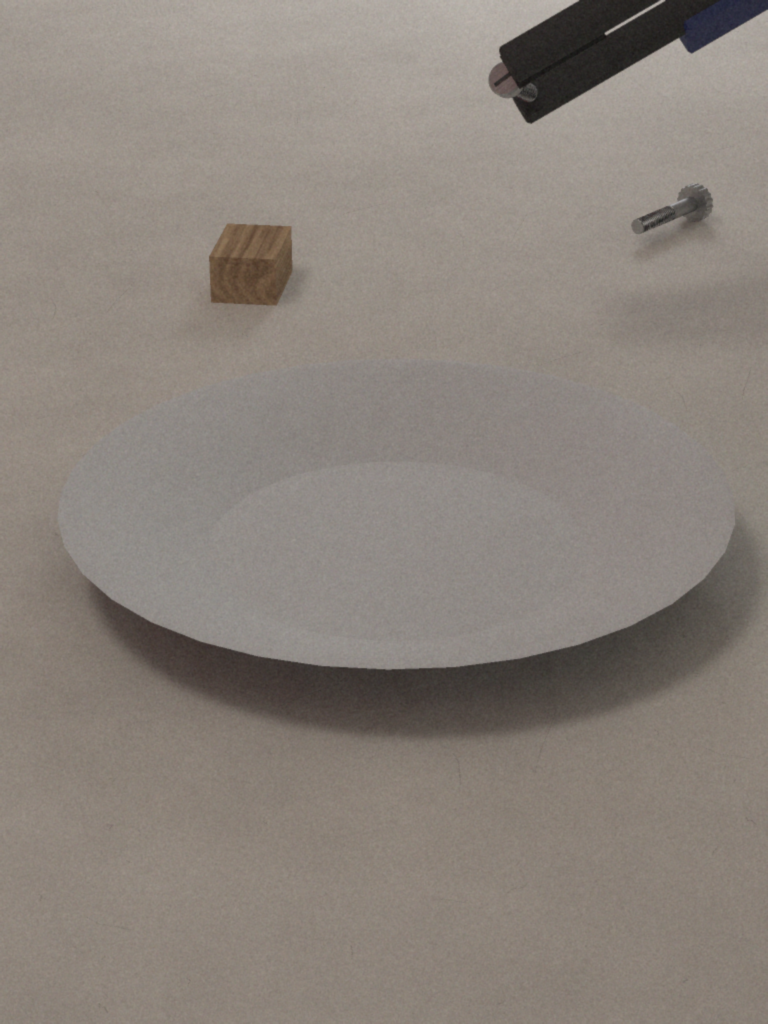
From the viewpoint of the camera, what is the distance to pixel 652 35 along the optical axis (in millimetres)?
789

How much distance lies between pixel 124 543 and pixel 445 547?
3.58 inches

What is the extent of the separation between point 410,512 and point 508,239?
0.235 meters

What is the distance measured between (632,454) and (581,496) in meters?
0.021

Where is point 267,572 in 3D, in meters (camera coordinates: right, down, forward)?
(-0.032, 0.017, 0.665)

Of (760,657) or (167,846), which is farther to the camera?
(760,657)

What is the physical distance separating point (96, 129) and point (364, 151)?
11.9 cm

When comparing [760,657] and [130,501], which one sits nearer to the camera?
[760,657]

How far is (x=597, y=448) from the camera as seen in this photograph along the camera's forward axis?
713 mm

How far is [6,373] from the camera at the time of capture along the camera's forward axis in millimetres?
796

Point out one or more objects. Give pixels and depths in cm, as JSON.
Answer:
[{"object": "bolt", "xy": [508, 85], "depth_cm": 76.7}]

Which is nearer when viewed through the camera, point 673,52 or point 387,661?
point 387,661

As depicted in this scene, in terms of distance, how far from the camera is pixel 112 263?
2.900 feet

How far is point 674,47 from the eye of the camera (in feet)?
3.692

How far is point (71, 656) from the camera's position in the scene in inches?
24.92

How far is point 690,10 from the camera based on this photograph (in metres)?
0.789

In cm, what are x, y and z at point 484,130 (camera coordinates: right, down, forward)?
(4.3, -16.3, 101.8)

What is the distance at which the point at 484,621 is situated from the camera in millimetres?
640
